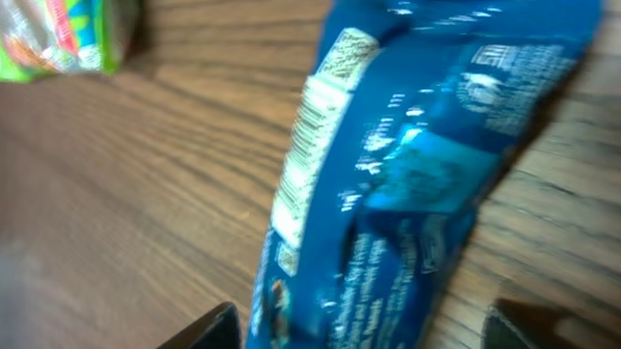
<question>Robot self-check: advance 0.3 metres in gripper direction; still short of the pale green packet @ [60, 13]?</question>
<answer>nope</answer>
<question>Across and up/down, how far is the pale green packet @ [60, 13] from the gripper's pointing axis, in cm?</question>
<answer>left 12.8 centimetres / up 6.9 centimetres</answer>
